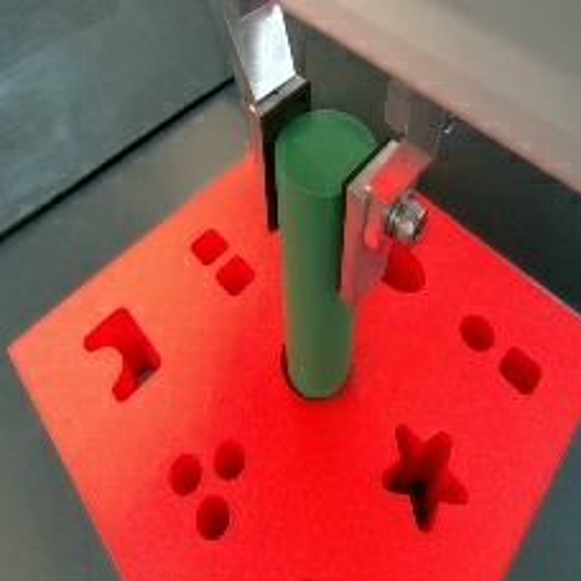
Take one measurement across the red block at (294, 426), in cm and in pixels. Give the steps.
True size ~ 24.5 cm
Edges: (55, 309), (520, 537)
Size in the image = sqrt((520 - 55)**2 + (537 - 309)**2) = 518 px
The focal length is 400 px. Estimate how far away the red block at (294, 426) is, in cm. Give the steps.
Depth = focal length * true size / size in the image = 400 * 24.5 / 518 = 18.9 cm
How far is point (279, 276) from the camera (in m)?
0.23
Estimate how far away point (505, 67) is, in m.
0.07
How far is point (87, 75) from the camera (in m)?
0.34
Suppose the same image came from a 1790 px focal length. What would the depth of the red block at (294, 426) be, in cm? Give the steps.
Depth = focal length * true size / size in the image = 1790 * 24.5 / 518 = 84.7 cm
